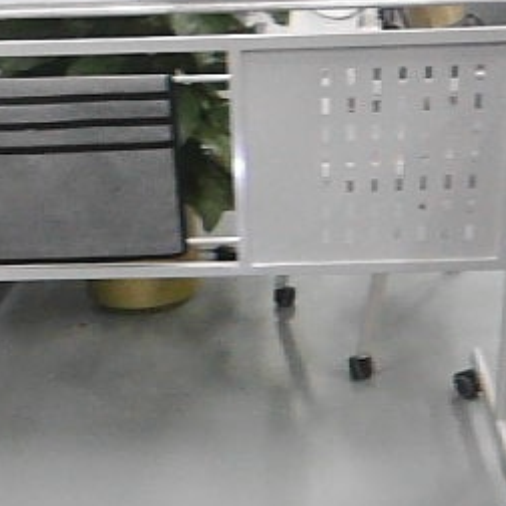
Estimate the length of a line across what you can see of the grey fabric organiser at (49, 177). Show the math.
True span ≈ 29.9 cm
Opposite edges: (48, 78), (51, 259)
Span in the image = √((51 − 48)² + (259 − 78)²) = 181 px
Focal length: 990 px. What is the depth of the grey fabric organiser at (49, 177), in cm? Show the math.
Depth = focal length × true span ÷ span in the image = 990 × 29.9 ÷ 181 = 163.5 cm
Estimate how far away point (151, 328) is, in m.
2.498
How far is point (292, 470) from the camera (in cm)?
189.0
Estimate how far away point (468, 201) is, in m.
1.648
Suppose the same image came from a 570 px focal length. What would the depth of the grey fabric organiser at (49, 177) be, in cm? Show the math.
Depth = focal length × true span ÷ span in the image = 570 × 29.9 ÷ 181 = 94.2 cm
